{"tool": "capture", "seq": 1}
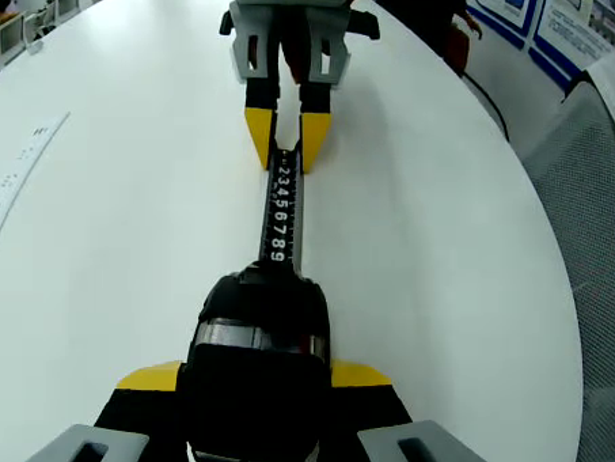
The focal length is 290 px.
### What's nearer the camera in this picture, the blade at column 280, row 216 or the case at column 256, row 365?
The case

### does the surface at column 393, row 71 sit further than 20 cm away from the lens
Yes

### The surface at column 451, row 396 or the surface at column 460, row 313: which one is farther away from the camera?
The surface at column 460, row 313

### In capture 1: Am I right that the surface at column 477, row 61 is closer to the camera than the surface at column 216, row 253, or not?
No

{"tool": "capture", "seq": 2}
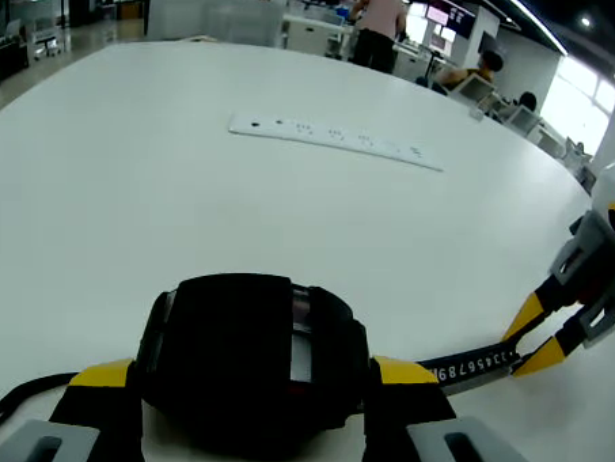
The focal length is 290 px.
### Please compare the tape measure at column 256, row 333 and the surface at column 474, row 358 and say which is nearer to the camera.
The tape measure at column 256, row 333

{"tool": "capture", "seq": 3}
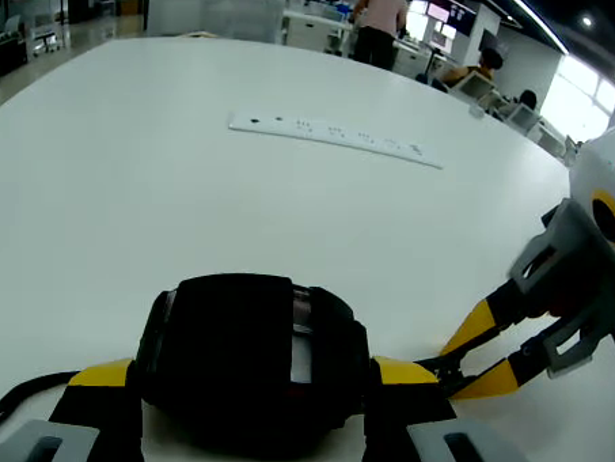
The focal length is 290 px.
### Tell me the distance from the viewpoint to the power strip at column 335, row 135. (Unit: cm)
Around 35.6 cm

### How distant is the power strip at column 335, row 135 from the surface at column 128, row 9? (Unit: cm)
Around 648.5 cm

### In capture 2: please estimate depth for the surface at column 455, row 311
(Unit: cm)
Around 20.6 cm

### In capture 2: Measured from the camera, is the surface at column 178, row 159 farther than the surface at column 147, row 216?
Yes

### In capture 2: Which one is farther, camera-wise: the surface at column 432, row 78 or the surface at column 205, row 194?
The surface at column 432, row 78

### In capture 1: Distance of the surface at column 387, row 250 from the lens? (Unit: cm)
Around 19.5 cm

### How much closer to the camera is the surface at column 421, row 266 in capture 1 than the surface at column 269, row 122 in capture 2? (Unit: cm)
15.7 cm

